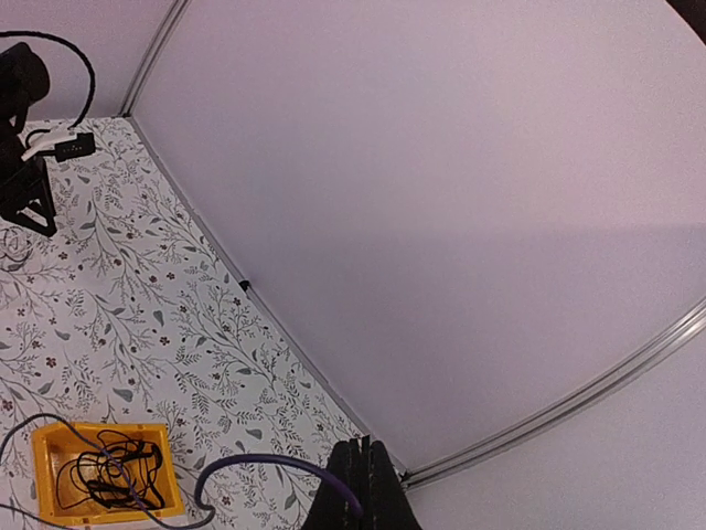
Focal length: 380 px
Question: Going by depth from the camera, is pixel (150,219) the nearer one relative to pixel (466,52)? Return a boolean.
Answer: False

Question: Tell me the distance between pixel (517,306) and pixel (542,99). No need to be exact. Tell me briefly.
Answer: Around 33 cm, point to point.

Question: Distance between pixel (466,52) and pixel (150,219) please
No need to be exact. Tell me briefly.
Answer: About 67 cm, straight-line.

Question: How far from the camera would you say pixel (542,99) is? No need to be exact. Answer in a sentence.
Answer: It's about 48 cm away.

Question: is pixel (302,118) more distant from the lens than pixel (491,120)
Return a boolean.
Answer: True

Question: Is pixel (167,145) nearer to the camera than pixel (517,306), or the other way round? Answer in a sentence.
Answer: Pretty sure it's pixel (517,306).

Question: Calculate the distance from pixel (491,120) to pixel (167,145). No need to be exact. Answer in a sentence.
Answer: The distance is about 75 cm.

